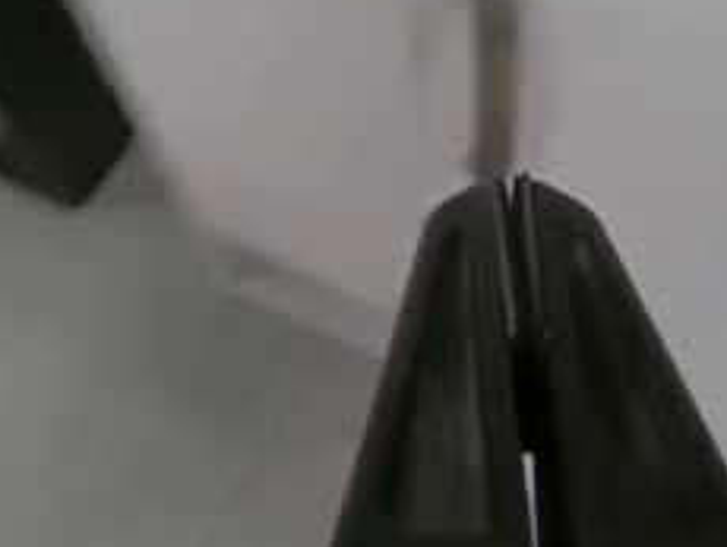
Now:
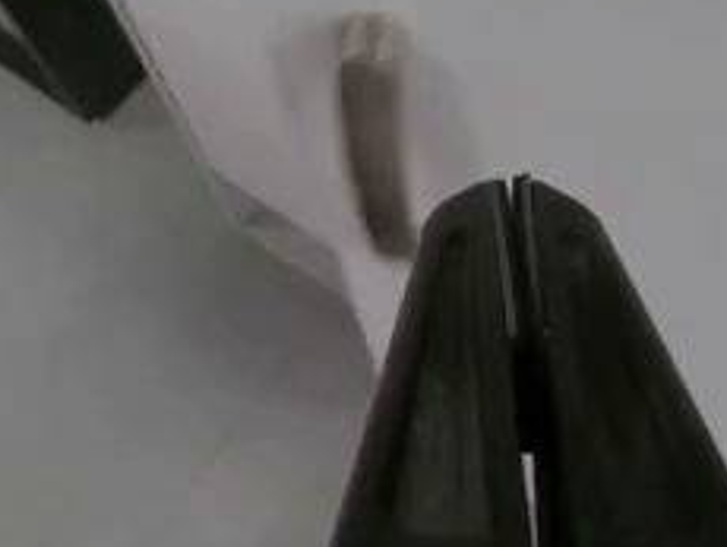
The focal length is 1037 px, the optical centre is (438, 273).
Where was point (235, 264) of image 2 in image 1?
[228, 319]
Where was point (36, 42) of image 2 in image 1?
[23, 130]
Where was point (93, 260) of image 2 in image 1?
[92, 336]
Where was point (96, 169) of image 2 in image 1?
[82, 251]
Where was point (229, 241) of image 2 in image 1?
[219, 299]
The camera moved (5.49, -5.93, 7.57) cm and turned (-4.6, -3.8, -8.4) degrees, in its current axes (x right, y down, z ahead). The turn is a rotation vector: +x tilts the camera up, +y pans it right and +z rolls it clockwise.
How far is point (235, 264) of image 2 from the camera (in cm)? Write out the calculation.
In image 1: (228, 319)
Lens distortion: small
With the camera's turn undone = (228, 319) rotated by (4.6, 3.8, 8.4) degrees = (300, 210)
Disparity in x = 300 − 235 = 65 px
Pixels from centre = 300 − 438 = -138 px
Depth = (focal length × move right − pixels from centre × move ahead) ÷ disparity = (1037 × 5.49 − (-138) × 7.57) ÷ 65 = (5693.13 − (-1044.66)) ÷ 65 = 6737.79 ÷ 65 = 103.7 cm
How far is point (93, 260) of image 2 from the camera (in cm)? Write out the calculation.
In image 1: (92, 336)
Lens distortion: small
With the camera's turn undone = (92, 336) rotated by (4.6, 3.8, 8.4) degrees = (167, 207)
Disparity in x = 167 − 93 = 74 px
Pixels from centre = 167 − 438 = -271 px
Depth = (focal length × move right − pixels from centre × move ahead) ÷ disparity = (1037 × 5.49 − (-271) × 7.57) ÷ 74 = (5693.13 − (-2051.47)) ÷ 74 = 7744.6 ÷ 74 = 104.7 cm
